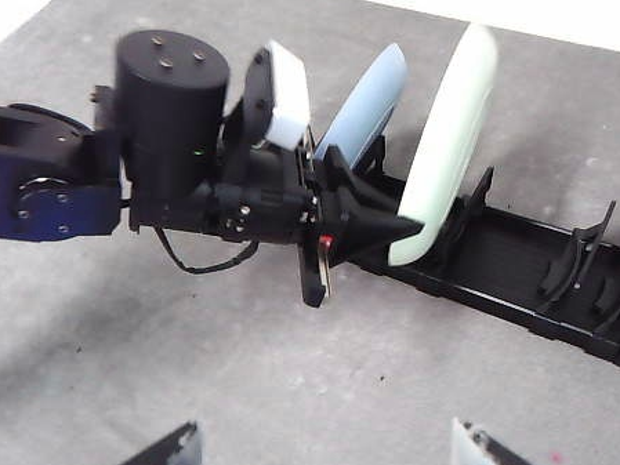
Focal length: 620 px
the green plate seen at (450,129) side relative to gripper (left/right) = right
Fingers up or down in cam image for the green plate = up
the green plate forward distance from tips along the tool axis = 33.0 centimetres
